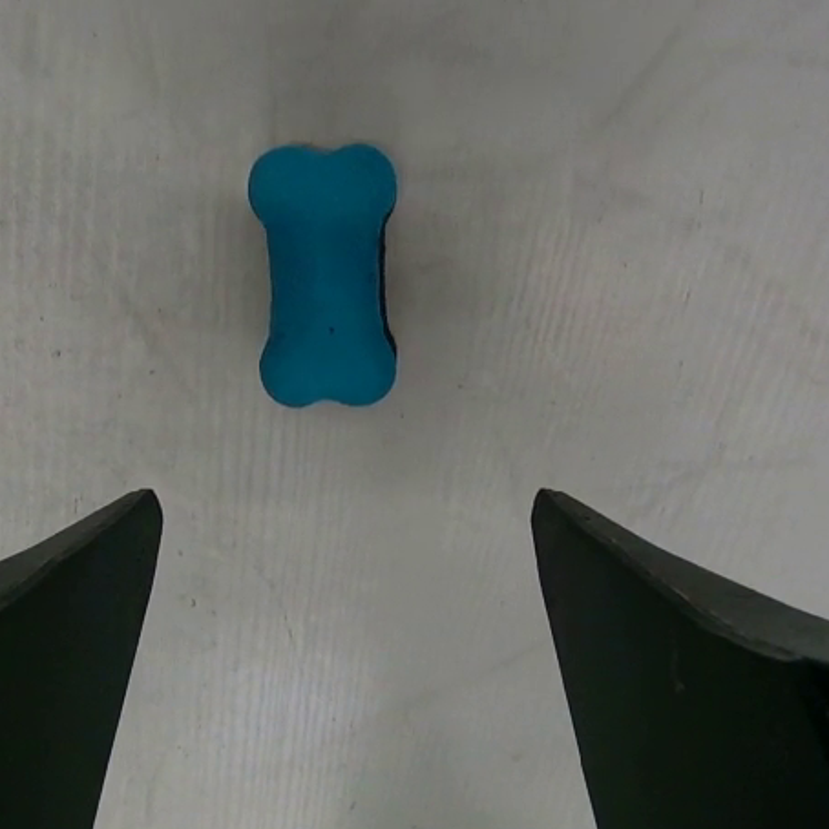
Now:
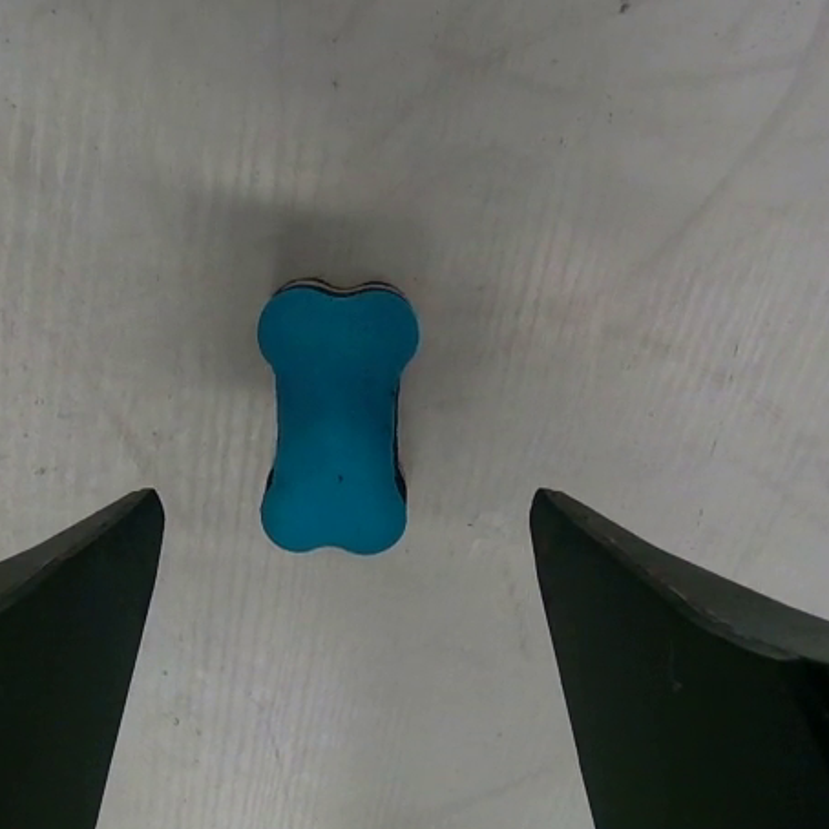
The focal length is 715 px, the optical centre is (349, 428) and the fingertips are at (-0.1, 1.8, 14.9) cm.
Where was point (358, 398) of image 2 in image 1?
[345, 250]
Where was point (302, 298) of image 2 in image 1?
[288, 156]
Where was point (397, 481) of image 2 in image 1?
[385, 331]
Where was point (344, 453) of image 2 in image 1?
[334, 305]
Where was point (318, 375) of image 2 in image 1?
[305, 226]
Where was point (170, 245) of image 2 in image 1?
[167, 122]
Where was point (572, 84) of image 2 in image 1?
out of view
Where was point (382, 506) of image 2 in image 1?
[372, 357]
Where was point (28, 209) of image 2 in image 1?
[35, 97]
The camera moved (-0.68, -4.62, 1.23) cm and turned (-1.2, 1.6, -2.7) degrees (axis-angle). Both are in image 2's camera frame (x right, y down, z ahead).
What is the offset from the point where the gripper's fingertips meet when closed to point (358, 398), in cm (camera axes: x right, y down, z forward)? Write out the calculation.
Same point in image 1: (345, 250)
Lens distortion: small
Without the rotation = (345, 250) rotated by (1.2, -1.6, 2.7) degrees = (334, 233)
Shift in y = 233 - 398 = -165 px
Pixels from centre = 233 - 428 = -195 px
Depth = (focal length * move down - pixels from centre * move ahead) / shift = (715 * (-4.62) - (-195) * 1.23) / (-165) = (-3303.3 - (-239.85)) / (-165) = -3063.45 / (-165) = 18.6 cm
Right of the camera = (x - centre x) * depth / focal length = (358 - 349) * 18.6 / 715 = 0.2 cm
Down from the camera = (y - centre y) * depth / focal length = (398 - 428) * 18.6 / 715 = -0.8 cm
From the fingertips = (right, down, depth) - fingertips = (0.2, -0.8, 18.6) - (-0.1, 1.8, 14.9) = (0.3, -2.6, 3.7) cm
Between the fingers? no
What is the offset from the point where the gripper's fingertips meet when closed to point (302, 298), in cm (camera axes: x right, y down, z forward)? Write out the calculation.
Same point in image 1: (288, 156)
Lens distortion: small
Without the rotation = (288, 156) rotated by (1.2, -1.6, 2.7) degrees = (281, 135)
Shift in y = 135 - 298 = -163 px
Pixels from centre = 135 - 428 = -293 px
Depth = (focal length * move down - pixels from centre * move ahead) / shift = (715 * (-4.62) - (-293) * 1.23) / (-163) = (-3303.3 - (-360.39)) / (-163) = -2942.91 / (-163) = 18.1 cm
Right of the camera = (x - centre x) * depth / focal length = (302 - 349) * 18.1 / 715 = -1.2 cm
Down from the camera = (y - centre y) * depth / focal length = (298 - 428) * 18.1 / 715 = -3.3 cm
From the fingertips = (right, down, depth) - fingertips = (-1.2, -3.3, 18.1) - (-0.1, 1.8, 14.9) = (-1.1, -5.1, 3.2) cm
Between the fingers? no
